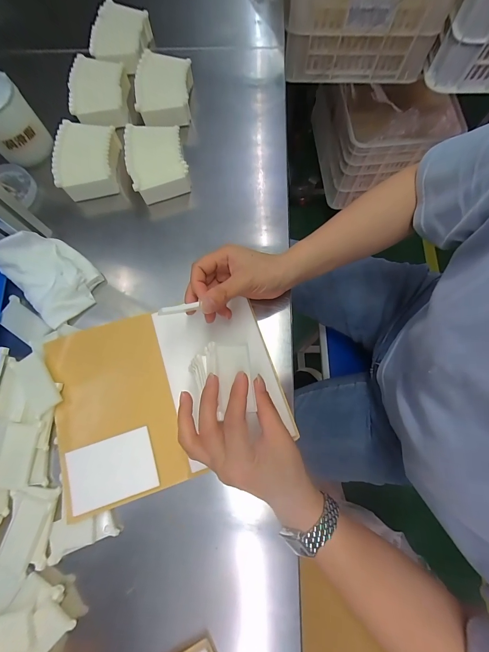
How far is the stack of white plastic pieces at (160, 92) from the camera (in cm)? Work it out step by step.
Opposite edges: (148, 49), (148, 126)
True size ≈ 12.6 cm
Size in the image = 126 − 49 = 77 px
Focal length ≈ 290 px
Depth = focal length × true size / size in the image = 290 × 12.6 / 77 = 47.5 cm
